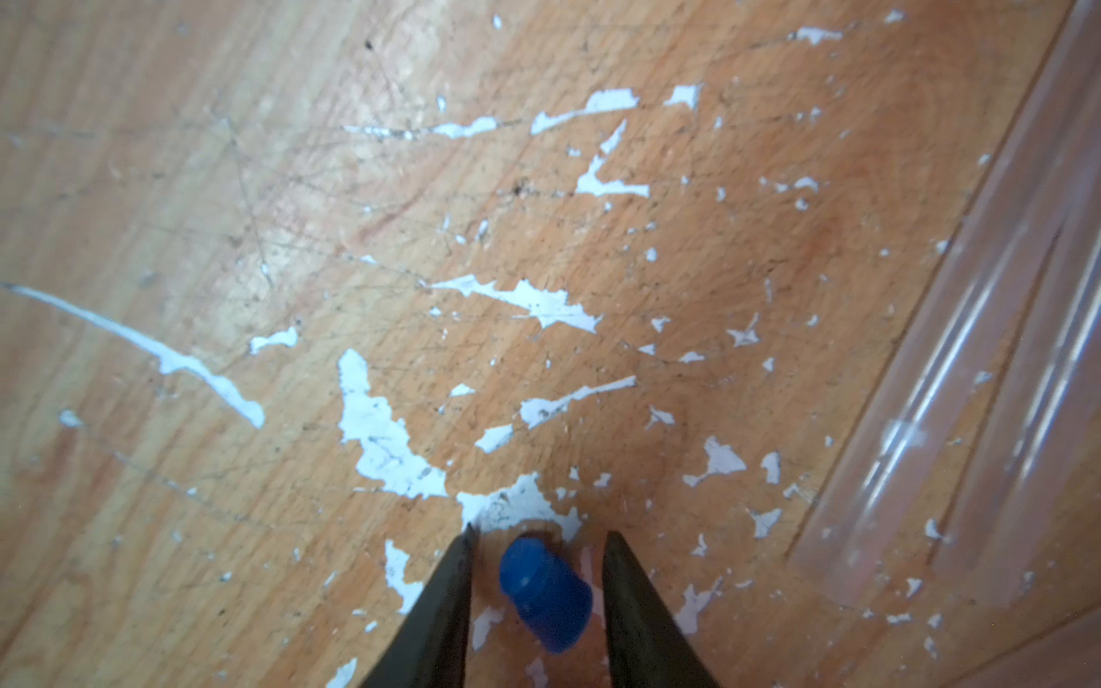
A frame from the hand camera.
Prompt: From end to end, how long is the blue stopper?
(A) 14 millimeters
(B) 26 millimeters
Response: B

